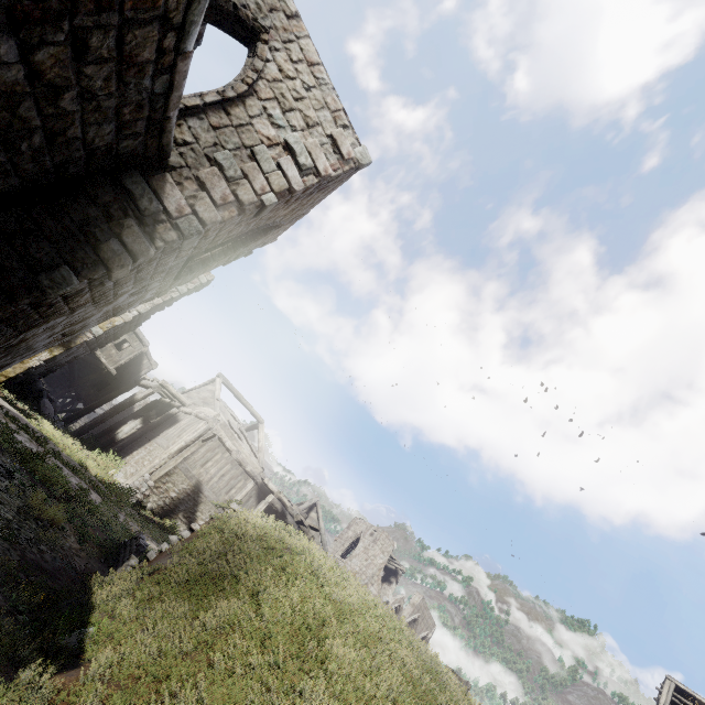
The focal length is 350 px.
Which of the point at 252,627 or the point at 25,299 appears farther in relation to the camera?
the point at 25,299

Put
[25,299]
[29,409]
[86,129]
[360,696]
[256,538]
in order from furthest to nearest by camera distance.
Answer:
[29,409]
[256,538]
[25,299]
[86,129]
[360,696]

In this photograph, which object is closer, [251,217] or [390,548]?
[251,217]

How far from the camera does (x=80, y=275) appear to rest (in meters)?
5.33

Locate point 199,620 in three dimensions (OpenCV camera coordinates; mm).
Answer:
(-2022, 3555, 4672)

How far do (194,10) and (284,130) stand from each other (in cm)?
408

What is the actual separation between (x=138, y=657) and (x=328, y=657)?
224cm

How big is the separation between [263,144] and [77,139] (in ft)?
11.3

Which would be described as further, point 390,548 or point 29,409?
point 390,548

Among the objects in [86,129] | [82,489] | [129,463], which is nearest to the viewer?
[86,129]

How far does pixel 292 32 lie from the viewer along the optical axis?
7656mm

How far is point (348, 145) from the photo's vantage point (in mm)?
8273

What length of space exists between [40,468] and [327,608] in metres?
10.2

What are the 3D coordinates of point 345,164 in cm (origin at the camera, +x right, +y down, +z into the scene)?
(-17, -440, 826)

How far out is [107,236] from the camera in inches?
218

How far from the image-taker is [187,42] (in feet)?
12.7

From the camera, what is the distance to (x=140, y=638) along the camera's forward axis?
4.62m

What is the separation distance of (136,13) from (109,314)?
813cm

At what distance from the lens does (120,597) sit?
552 centimetres

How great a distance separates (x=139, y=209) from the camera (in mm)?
5781

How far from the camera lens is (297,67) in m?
7.68

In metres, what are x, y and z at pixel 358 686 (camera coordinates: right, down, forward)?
(0.07, 3.70, 3.90)

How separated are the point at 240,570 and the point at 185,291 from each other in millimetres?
15625
